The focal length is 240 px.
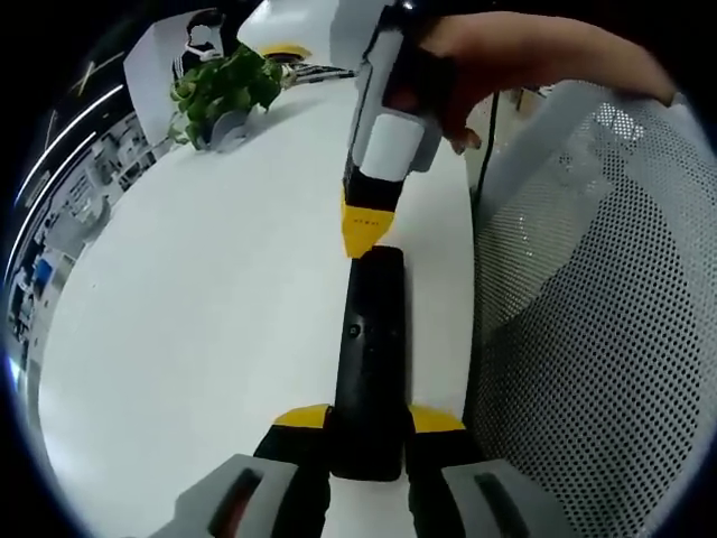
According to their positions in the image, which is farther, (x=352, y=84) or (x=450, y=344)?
(x=352, y=84)

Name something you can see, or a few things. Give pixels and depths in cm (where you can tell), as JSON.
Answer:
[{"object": "potted green plant", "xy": [224, 87]}, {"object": "long black remote control", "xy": [371, 348], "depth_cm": 12.0}, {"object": "white table", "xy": [189, 303], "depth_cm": 17.4}]

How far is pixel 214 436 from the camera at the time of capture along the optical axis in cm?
11.3

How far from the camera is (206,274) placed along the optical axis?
0.628 feet

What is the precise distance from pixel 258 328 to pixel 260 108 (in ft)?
2.072

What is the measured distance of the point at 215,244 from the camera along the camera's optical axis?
8.40 inches

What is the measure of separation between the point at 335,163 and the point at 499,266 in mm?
240

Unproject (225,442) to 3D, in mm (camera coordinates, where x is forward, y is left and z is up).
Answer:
(111, 98, -104)

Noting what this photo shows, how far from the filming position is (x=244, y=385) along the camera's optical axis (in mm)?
135

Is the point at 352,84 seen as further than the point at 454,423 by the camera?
Yes

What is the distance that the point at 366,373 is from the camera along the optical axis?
113mm

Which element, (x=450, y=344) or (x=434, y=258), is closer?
(x=450, y=344)

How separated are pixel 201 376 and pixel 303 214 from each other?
0.177 metres

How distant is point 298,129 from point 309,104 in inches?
10.76

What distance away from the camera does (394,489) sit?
96 mm

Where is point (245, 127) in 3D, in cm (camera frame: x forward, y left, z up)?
(40.8, 29.8, 38.3)

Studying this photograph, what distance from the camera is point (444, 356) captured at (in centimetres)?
13.9

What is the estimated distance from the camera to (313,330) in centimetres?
15.6
